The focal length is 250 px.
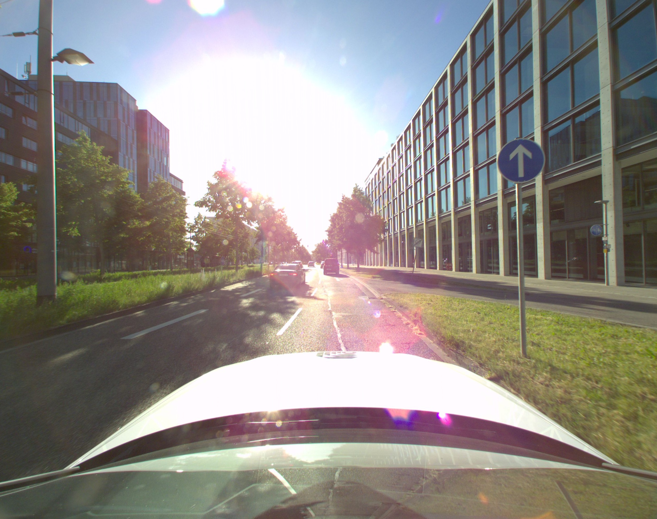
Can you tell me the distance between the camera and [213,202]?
1762 centimetres

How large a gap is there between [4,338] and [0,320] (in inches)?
24.4

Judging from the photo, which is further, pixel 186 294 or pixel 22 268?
pixel 22 268

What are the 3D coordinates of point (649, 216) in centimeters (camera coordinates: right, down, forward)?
(1716, -222, 1335)

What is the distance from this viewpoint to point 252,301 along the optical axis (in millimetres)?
9477

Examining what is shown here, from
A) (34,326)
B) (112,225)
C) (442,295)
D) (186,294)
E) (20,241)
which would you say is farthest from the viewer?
(20,241)

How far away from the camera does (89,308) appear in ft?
21.3

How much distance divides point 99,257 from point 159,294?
56.5 m

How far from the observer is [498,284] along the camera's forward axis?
15.1 m

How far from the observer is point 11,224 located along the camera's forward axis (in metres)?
20.6

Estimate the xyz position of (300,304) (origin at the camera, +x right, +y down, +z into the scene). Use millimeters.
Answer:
(-1175, 1624, 8766)

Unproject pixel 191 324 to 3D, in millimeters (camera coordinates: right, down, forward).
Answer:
(-3489, 1622, 6061)

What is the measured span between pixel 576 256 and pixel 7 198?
44764mm

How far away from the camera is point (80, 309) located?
6224mm

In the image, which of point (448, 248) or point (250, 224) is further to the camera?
point (448, 248)

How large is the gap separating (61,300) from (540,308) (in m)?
12.4

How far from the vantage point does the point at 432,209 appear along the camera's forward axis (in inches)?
1365

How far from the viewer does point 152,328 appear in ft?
18.6

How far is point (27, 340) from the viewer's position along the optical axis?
15.3 feet

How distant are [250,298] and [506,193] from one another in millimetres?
22370

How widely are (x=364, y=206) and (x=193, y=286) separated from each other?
22.0 m

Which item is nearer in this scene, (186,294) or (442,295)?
(442,295)

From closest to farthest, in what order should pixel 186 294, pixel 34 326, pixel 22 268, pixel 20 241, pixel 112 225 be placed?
pixel 34 326, pixel 186 294, pixel 112 225, pixel 20 241, pixel 22 268
